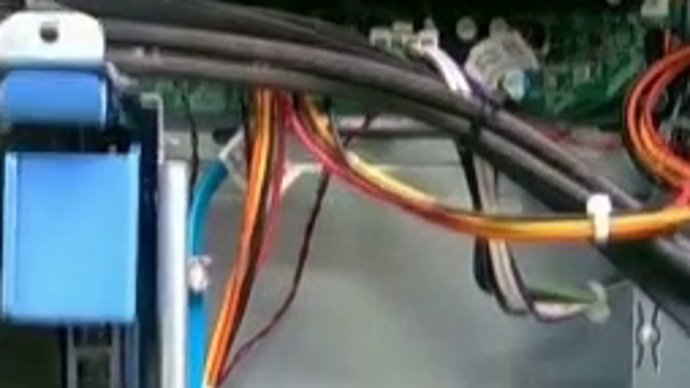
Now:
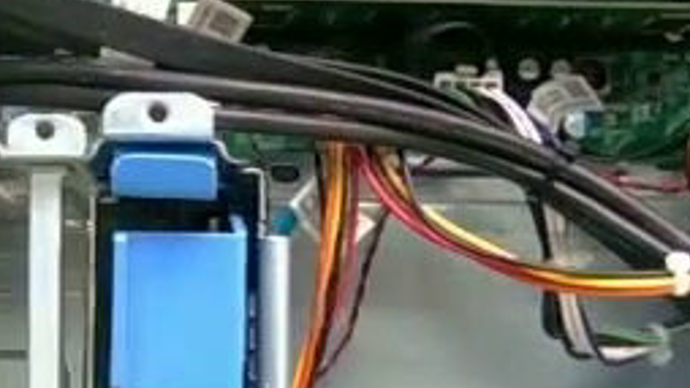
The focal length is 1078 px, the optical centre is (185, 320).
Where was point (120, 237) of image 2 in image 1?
[11, 159]
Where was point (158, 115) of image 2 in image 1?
[49, 36]
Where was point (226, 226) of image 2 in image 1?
[122, 150]
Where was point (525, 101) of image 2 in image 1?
[462, 59]
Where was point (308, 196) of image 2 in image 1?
[236, 148]
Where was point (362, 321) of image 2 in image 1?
[306, 284]
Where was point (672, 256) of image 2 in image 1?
[593, 199]
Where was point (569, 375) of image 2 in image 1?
[510, 337]
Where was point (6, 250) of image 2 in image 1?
out of view
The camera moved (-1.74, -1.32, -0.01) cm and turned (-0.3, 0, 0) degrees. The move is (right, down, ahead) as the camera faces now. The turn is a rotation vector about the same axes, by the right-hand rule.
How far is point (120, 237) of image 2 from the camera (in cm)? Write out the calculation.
Same point in image 1: (11, 159)
Lens distortion: small
Corrected for the turn = (11, 159) rotated by (0.3, 0, 0) degrees = (11, 153)
Parallax in x = 11 - 120 = -109 px
Pixels from centre = 11 - 185 = -174 px
Depth = (focal length × move right - pixels from centre × move ahead) / parallax = (1078 × (-1.74) - (-174) × (-0.01)) / (-109) = (-1875.72 - 1.74) / (-109) = -1877.46 / (-109) = 17.2 cm
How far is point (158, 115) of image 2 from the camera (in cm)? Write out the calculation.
Same point in image 1: (49, 36)
Lens distortion: small
Corrected for the turn = (49, 36) rotated by (0.3, 0, 0) degrees = (49, 30)
Parallax in x = 49 - 158 = -109 px
Pixels from centre = 49 - 185 = -136 px
Depth = (focal length × move right - pixels from centre × move ahead) / parallax = (1078 × (-1.74) - (-136) × (-0.01)) / (-109) = (-1875.72 - 1.36) / (-109) = -1877.08 / (-109) = 17.2 cm
